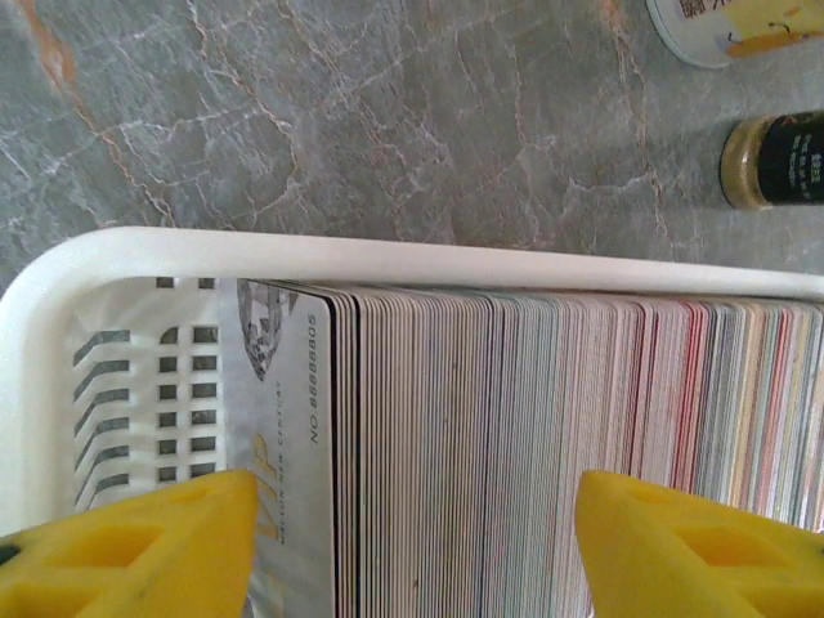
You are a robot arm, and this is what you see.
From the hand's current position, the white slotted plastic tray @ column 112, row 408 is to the left.
